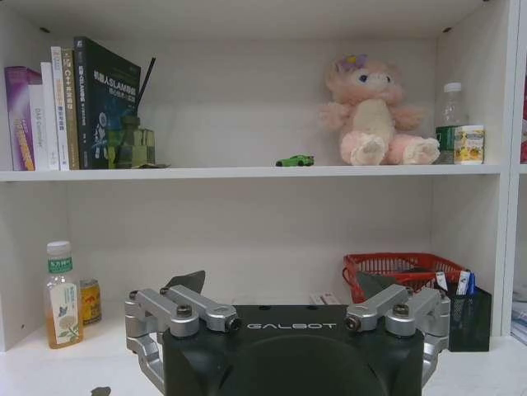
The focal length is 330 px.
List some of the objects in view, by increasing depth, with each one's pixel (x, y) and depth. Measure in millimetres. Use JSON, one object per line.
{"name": "black mesh pen holder", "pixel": [470, 315], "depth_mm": 587}
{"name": "book", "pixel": [56, 52], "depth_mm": 618}
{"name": "clear plastic bottle", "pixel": [62, 308], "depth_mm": 619}
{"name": "book", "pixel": [46, 67], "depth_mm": 619}
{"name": "book", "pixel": [68, 78], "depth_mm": 623}
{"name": "book", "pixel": [18, 79], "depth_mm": 626}
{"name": "book", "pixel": [35, 91], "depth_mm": 629}
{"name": "yellow and white can", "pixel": [468, 148], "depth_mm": 655}
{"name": "green toy car", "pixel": [300, 160], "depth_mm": 655}
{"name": "book", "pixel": [107, 83], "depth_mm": 691}
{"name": "clear plastic bottle", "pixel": [454, 115], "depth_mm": 698}
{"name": "pink plush toy", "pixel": [366, 110], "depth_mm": 723}
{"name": "red plastic basket", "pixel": [393, 265], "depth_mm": 858}

